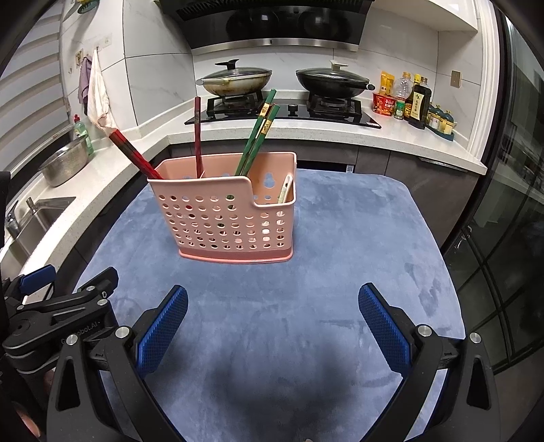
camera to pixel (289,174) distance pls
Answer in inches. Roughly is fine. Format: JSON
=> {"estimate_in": 11}
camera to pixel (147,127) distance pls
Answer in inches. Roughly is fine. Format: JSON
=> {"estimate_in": 26}
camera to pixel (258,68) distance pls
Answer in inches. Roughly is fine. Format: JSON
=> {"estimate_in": 28}
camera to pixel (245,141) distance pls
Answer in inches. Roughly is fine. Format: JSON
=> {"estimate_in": 26}
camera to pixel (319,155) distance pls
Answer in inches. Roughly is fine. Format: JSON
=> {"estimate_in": 26}
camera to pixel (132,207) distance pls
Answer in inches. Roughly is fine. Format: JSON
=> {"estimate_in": 16}
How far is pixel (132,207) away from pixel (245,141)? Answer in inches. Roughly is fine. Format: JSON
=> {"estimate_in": 16}
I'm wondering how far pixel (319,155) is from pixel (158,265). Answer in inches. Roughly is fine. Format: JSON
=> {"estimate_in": 23}
